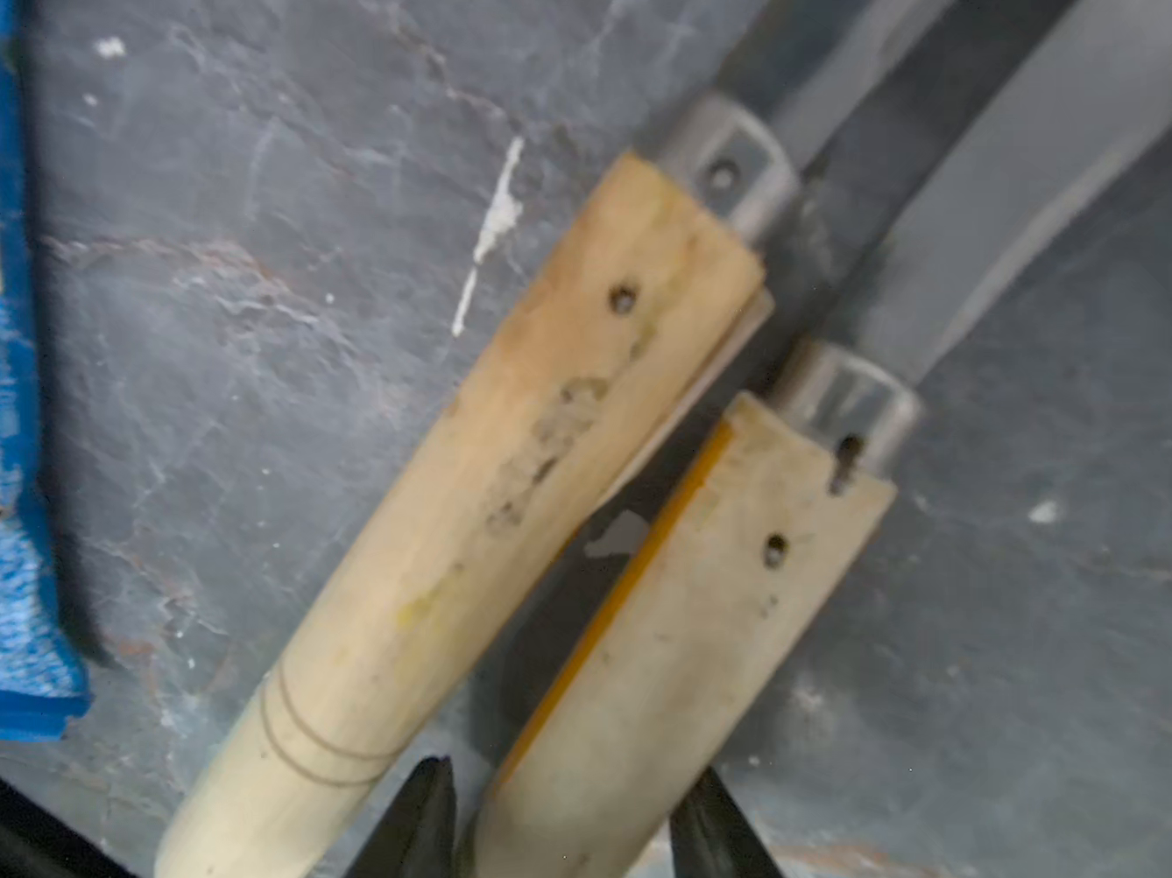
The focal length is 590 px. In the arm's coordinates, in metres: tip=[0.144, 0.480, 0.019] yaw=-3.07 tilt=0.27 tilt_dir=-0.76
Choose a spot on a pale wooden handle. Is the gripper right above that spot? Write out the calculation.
Pale wooden handle: at (594, 356)
Where the gripper would land: (568, 788)
Gap right in the picture ≈ 0.005 m
Gap up in the picture ≈ 0.067 m
Picture right, in the arm's axes = (cos(yaw), sin(yaw)) = (cos(-3.07), sin(-3.07)) = (-0.997, -0.072)
Picture up, in the arm's axes = (-sin(yaw), cos(yaw)) = (0.072, -0.997)
Move = gap right × picture right + gap up × picture up = 0.005 × (-0.997, -0.072) + 0.067 × (0.072, -0.997) = (0.000, -0.067) m
Target = tip + move = (0.144, 0.480) + (0.000, -0.067) = (0.144, 0.413) m
Length of the move = √(0.000² + (-0.067)²) = 0.067 m
Lined up (within 0.02 m)? 0.067 ≥ 0.02, so no
